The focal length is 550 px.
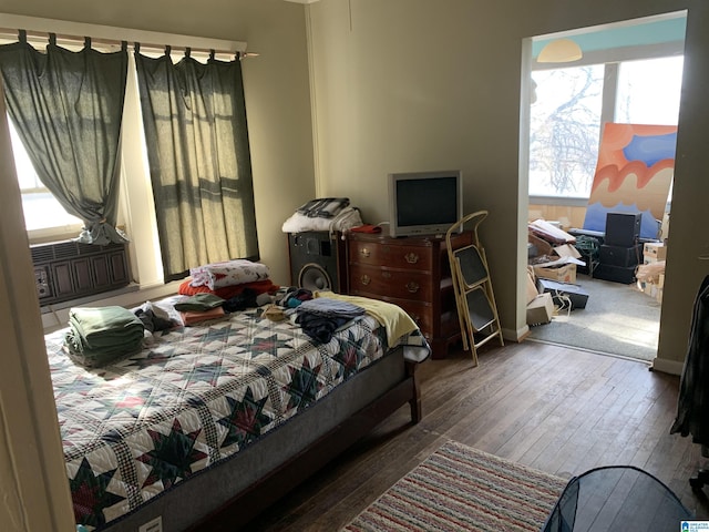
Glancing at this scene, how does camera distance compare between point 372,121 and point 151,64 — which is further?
point 372,121

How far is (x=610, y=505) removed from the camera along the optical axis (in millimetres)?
1453

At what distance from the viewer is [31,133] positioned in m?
3.06

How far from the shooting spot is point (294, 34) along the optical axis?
455 centimetres

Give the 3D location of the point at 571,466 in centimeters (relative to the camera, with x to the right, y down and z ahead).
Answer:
(100, 93, 257)

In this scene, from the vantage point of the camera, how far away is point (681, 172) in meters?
3.22

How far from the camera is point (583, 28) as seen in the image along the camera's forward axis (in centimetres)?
344

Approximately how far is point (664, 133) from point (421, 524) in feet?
16.9

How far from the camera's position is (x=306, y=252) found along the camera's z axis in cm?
452

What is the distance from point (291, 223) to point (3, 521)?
3.98 m

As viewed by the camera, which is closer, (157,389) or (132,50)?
(157,389)

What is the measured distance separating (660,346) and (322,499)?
237 centimetres

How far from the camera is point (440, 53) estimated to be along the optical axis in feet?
13.2

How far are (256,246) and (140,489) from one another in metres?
2.81

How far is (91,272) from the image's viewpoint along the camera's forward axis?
3.46 metres

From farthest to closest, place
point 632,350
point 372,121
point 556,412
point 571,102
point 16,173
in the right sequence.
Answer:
point 571,102 → point 372,121 → point 632,350 → point 556,412 → point 16,173

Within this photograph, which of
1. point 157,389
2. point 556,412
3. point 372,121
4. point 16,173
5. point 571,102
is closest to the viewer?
point 16,173

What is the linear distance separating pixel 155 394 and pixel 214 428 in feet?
0.83

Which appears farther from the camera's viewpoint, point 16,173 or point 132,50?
point 132,50

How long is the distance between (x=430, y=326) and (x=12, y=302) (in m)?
3.46

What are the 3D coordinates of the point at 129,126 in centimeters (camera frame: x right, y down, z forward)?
(-146, -90, 359)

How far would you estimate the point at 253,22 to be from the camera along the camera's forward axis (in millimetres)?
4227

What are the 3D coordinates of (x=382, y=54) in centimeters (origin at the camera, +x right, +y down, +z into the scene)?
(22, -164, 432)
